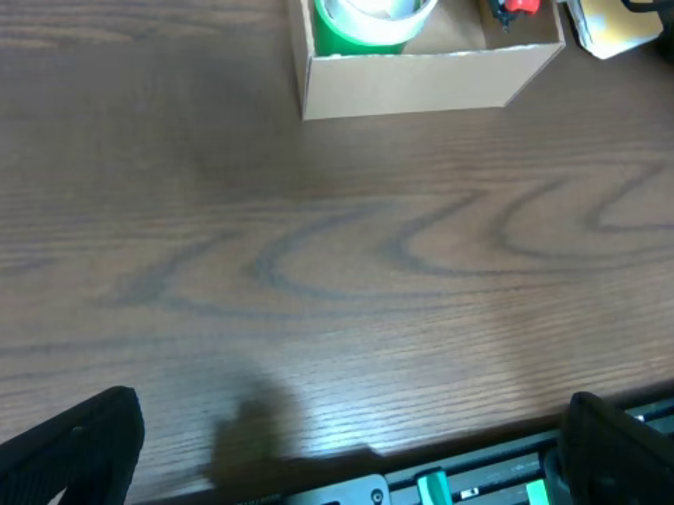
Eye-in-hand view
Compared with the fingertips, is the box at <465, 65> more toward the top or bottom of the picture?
top

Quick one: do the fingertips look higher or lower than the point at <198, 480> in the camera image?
higher

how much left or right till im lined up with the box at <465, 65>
right: 8.6 centimeters

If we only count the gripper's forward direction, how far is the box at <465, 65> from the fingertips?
29.2 centimeters

